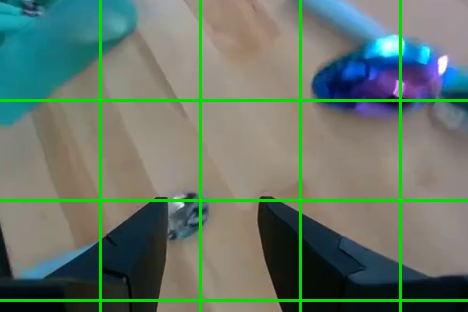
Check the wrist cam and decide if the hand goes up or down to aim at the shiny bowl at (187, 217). Down
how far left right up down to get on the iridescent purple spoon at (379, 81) 3.6 inches to the right; 1.4 inches up
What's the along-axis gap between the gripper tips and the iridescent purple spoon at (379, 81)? 3.2 inches
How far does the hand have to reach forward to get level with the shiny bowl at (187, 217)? 3.0 inches
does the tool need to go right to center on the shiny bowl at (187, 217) Nope
